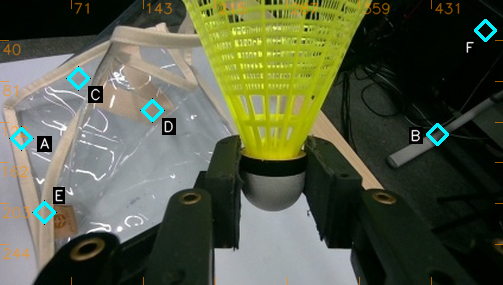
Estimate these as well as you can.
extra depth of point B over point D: 45 inches
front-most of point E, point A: point E
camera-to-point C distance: 12 inches
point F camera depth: 45 inches
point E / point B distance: 67 inches
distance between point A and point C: 4 inches
